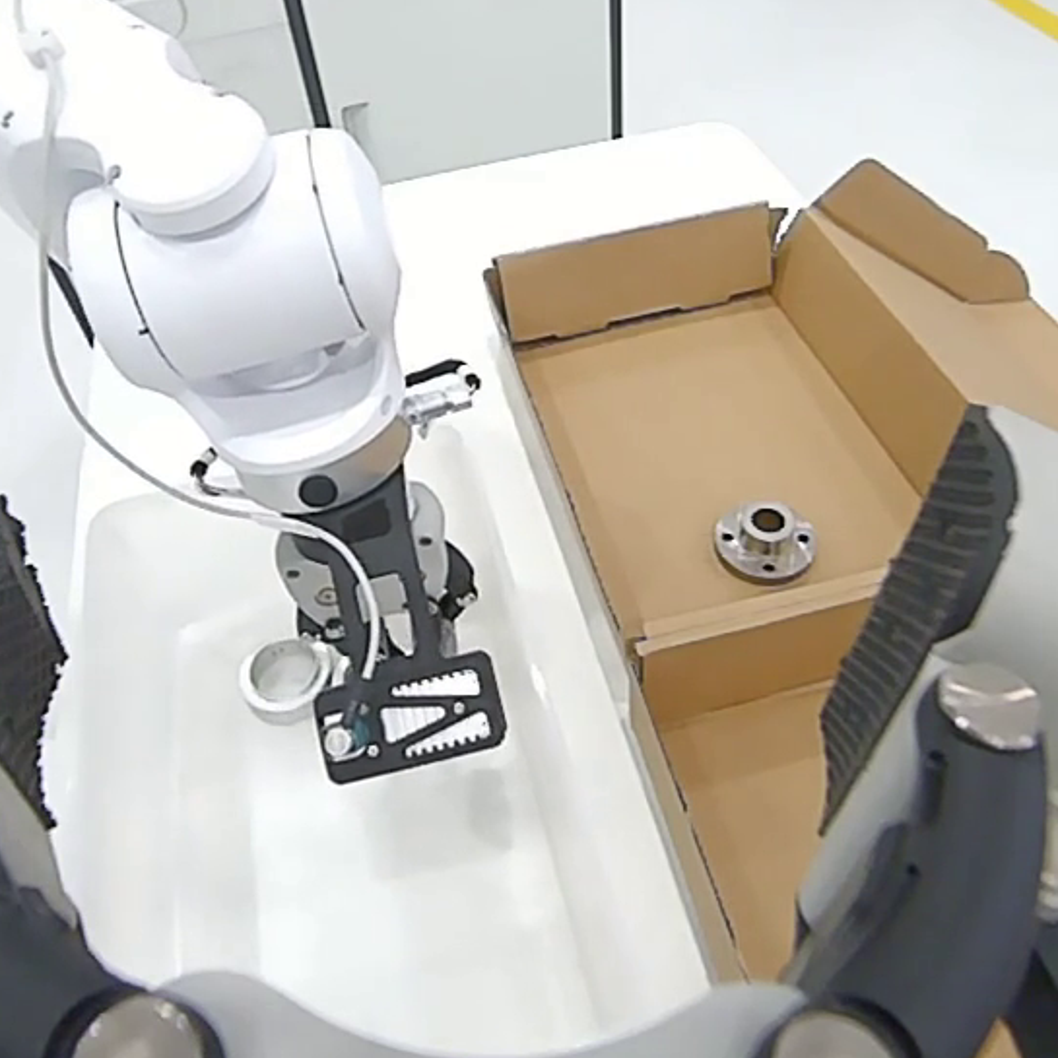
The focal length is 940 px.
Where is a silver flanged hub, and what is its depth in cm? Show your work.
Pixel: (765, 544)
Edge pixels: (715, 541), (814, 541)
Apparent span = 814 - 715 = 99 px
Physical span: about 5.7 cm
Depth = focal length * physical span / apparent span = 940 * 5.7 / 99 = 54.1 cm
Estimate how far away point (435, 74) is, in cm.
109.2
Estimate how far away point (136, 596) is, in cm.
55.2
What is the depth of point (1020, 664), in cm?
8.1
